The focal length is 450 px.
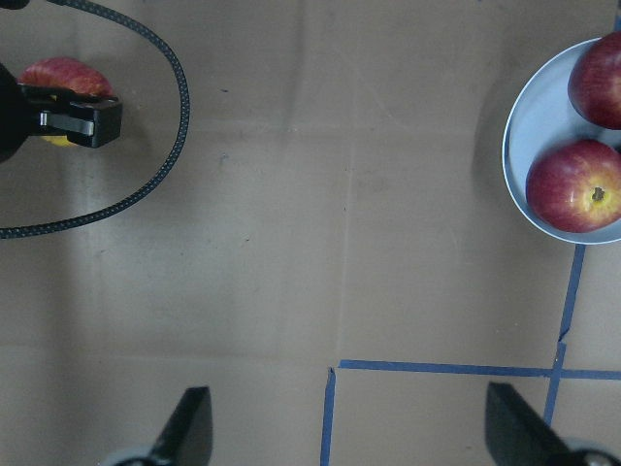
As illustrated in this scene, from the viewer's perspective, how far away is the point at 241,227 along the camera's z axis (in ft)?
1.434

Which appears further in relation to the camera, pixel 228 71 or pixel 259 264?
pixel 259 264

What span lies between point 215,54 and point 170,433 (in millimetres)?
359

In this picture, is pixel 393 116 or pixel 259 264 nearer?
pixel 393 116

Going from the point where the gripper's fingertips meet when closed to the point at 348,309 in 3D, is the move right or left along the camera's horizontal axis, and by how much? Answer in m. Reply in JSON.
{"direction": "right", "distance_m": 0.025}

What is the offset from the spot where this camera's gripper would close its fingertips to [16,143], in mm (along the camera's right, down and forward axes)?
(-205, -117, 132)

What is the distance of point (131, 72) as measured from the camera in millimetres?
406

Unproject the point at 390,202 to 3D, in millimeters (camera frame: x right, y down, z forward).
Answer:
(75, -31, 431)

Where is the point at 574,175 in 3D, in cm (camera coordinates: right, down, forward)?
(21.0, -4.7, 35.8)

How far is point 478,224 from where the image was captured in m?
0.435

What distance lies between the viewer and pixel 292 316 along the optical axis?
1.500 ft

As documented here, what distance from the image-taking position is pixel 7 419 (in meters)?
0.483

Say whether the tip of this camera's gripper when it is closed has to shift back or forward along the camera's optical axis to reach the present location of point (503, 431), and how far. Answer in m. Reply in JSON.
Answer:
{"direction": "back", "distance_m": 0.029}

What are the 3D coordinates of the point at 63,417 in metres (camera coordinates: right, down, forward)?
(-0.267, 0.198, 0.483)

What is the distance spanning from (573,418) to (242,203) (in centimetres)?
42.0

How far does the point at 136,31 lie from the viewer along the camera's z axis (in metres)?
0.397

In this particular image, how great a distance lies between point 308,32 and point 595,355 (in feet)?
1.415

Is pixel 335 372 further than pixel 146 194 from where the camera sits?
Yes

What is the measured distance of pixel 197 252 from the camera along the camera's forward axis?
0.443 m

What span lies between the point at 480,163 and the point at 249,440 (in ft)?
1.227

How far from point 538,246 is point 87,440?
515 mm

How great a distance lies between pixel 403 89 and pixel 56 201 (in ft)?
1.126

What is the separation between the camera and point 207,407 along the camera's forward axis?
0.472ft

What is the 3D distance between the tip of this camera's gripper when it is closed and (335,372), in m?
0.323

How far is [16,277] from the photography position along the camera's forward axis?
17.63 inches
